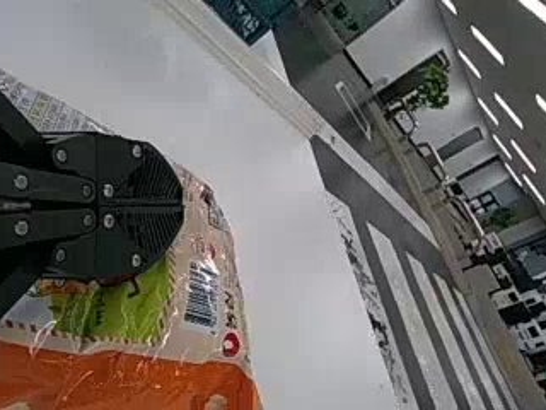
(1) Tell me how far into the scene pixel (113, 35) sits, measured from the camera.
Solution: 0.371 metres
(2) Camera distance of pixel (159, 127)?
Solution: 0.350 metres
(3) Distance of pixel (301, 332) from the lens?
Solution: 0.352 metres
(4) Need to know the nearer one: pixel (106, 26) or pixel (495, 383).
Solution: Pixel (106, 26)
